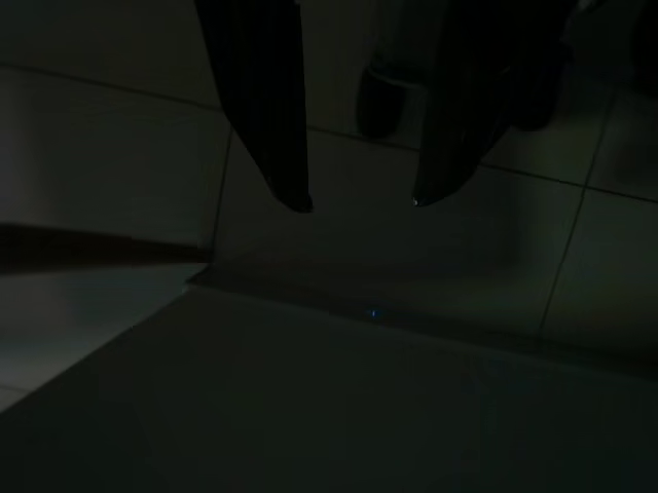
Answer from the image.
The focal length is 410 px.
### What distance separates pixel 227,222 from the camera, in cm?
68.5 cm

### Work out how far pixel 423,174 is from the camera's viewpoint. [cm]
9.8 cm

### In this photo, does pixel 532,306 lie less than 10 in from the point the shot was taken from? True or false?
false

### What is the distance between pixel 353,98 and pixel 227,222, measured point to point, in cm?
28.6 cm

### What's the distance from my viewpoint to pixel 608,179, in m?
0.632 m

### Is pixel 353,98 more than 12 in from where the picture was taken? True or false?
true

